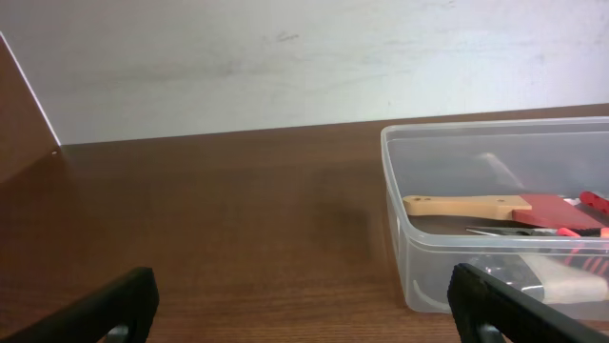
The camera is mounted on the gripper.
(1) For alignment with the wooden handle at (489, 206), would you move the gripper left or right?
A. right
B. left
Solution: A
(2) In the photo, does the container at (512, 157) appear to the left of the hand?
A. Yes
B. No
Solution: B
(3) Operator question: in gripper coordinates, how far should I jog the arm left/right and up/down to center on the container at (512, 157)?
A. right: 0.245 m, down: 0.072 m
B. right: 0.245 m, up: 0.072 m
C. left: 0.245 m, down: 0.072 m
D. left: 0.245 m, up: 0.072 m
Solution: A
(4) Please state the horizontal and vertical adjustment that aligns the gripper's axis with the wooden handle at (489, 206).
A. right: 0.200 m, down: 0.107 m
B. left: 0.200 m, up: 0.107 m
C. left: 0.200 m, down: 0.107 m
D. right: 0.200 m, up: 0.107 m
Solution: A
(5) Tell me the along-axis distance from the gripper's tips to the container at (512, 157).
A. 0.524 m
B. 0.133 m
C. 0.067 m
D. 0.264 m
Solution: D
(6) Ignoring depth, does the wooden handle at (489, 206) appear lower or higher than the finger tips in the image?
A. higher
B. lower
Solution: A
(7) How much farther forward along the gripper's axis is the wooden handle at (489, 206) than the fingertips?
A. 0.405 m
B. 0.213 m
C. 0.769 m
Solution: B
